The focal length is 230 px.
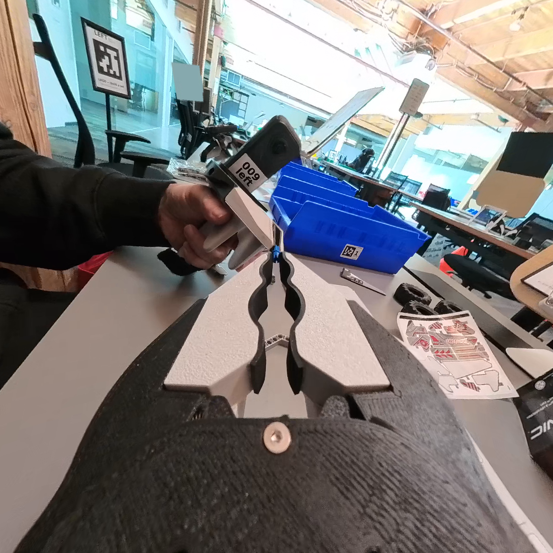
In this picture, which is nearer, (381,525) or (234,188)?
(381,525)

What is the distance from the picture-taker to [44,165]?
259 mm

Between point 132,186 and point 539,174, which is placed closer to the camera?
point 132,186

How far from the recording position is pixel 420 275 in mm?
573

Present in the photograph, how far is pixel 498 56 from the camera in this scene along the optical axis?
3770 mm

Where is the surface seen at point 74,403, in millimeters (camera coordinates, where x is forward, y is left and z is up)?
(145, 126, -80)

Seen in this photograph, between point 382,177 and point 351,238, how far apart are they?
464.6 cm

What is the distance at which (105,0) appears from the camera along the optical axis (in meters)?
3.500

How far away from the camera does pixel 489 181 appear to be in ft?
5.243

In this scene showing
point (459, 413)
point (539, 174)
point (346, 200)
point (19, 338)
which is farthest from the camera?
point (539, 174)

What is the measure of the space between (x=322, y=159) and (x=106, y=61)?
3.557 meters

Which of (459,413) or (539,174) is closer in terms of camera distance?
(459,413)

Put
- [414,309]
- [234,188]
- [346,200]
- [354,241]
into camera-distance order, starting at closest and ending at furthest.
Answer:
[234,188], [414,309], [354,241], [346,200]

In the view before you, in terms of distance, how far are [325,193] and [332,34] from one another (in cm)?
621.0

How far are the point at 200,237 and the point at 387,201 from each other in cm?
389.3

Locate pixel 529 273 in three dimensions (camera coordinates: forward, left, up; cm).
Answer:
(34.7, -37.9, 0.5)

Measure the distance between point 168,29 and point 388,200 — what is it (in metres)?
5.438

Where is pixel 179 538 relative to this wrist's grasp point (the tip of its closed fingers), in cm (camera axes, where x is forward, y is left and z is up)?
(-11.5, 1.6, -5.7)

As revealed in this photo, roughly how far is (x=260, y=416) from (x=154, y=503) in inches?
5.81

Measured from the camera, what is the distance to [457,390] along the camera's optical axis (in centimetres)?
26.3

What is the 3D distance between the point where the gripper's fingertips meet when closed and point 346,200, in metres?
0.527

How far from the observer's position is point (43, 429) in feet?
0.429

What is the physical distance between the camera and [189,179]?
0.665 metres

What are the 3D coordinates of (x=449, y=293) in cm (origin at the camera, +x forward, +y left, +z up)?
(52.5, -39.2, -3.9)

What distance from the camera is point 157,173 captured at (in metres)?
1.163

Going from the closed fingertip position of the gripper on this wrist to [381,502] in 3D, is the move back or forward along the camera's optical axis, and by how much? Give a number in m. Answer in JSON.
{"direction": "back", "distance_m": 0.111}

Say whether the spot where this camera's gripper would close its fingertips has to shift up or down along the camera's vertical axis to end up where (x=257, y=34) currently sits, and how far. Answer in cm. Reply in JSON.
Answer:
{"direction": "up", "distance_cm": 503.3}
